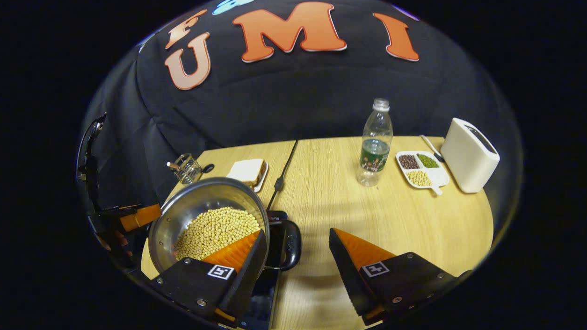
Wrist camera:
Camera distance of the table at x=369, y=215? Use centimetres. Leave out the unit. 26.9
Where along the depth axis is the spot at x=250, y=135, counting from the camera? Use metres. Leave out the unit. 0.629
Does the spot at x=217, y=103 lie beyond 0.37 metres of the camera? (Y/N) Y
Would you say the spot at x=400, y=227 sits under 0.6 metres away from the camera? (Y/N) Y
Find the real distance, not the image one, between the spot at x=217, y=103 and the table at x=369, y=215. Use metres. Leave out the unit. 0.697
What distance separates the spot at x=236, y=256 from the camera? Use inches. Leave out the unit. 3.4
